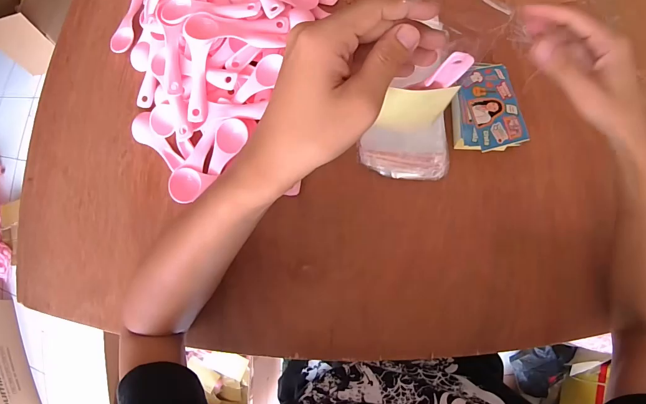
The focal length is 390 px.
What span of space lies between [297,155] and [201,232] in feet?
0.298

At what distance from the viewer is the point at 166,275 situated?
0.273 metres

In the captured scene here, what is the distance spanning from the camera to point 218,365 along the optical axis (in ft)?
2.983

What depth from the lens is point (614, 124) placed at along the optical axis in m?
0.219

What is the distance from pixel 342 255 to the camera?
1.284 ft

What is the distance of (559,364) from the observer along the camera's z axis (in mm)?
1080

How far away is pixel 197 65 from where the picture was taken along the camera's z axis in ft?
1.199

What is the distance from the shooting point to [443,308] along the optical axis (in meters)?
0.376

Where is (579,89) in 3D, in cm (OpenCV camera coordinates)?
(17.7, -7.7, 21.8)

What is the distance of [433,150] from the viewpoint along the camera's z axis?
380 mm

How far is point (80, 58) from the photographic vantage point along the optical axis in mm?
447

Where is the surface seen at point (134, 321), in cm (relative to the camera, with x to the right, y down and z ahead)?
(-16.7, 10.5, 29.8)

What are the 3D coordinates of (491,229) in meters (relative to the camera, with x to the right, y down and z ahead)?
(0.178, 0.032, 0.385)
